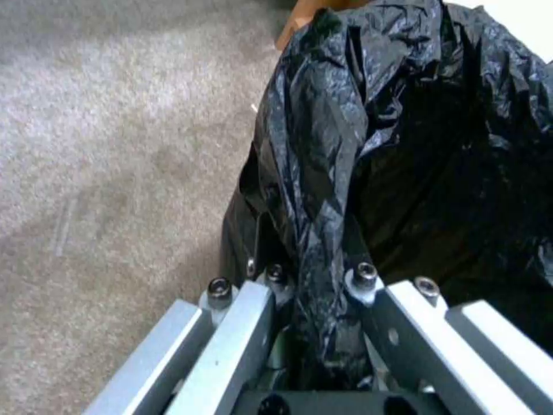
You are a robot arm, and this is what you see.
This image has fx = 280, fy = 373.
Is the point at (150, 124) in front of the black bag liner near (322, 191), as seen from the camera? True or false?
False.
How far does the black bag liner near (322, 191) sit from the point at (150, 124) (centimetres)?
36.2 centimetres.
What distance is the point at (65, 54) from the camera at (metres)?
0.366 metres.
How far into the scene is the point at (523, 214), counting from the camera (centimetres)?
17.7 centimetres.
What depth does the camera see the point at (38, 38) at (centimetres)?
35.4 centimetres.
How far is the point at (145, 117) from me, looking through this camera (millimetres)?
397 millimetres.
